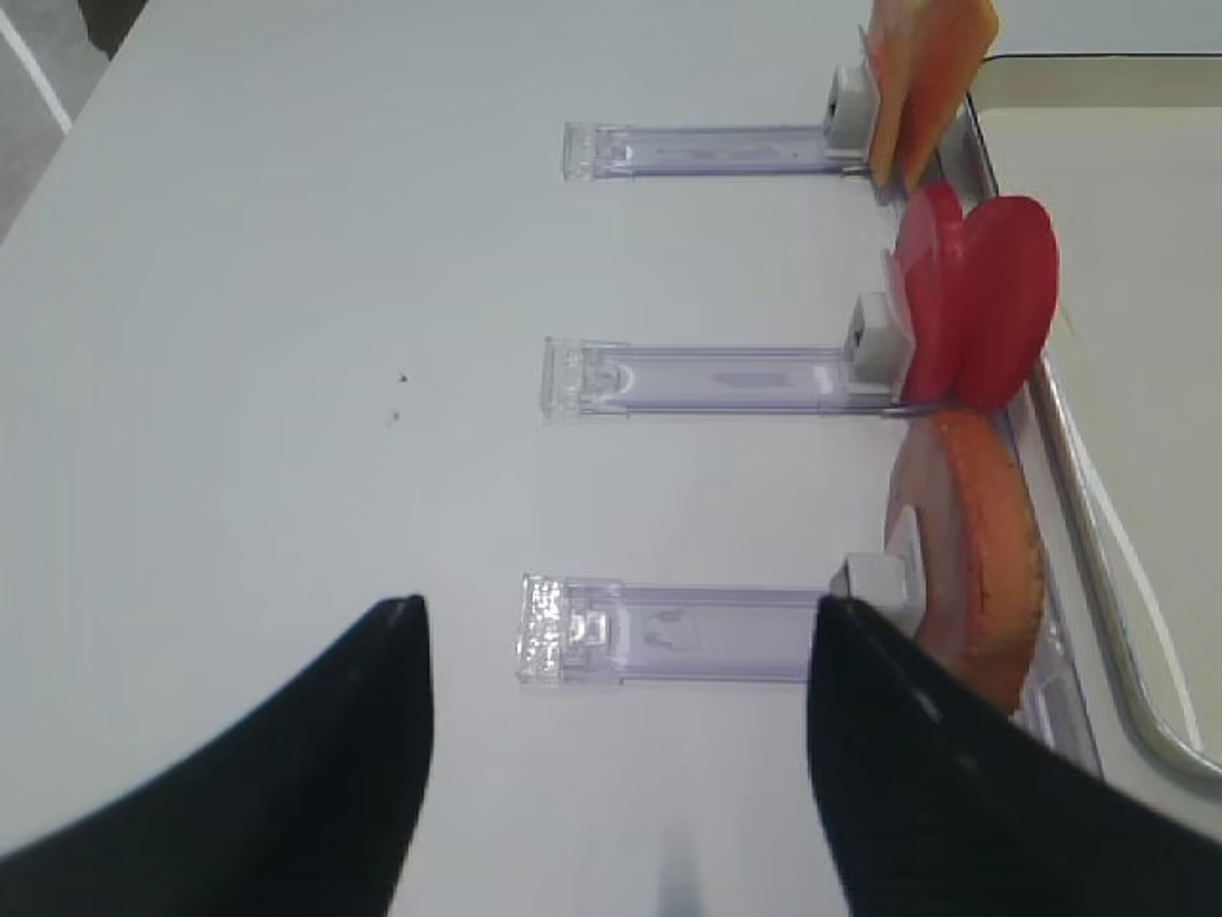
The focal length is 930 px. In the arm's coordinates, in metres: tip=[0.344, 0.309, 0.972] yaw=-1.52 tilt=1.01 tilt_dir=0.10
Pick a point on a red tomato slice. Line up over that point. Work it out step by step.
Red tomato slice: pixel (1012, 243)
Where the gripper would land: (662, 907)
Offset right in the image ≈ 0.132 m
Offset up in the image ≈ 0.194 m
Image right, in the arm's axes = (cos(yaw), sin(yaw)) = (cos(-1.52), sin(-1.52)) = (0.051, -0.999)
Image up, in the arm's axes = (-sin(yaw), cos(yaw)) = (0.999, 0.051)
Move = offset right * image right + offset up * image up = 0.132 * (0.051, -0.999) + 0.194 * (0.999, 0.051) = (0.201, -0.122) m
Target = tip + move = (0.344, 0.309) + (0.201, -0.122) = (0.545, 0.187) m
Distance to move = sqrt(0.201^2 + (-0.122)^2) = 0.235 m
Already lined up (within 0.02 m)? 0.235 >= 0.02, so no
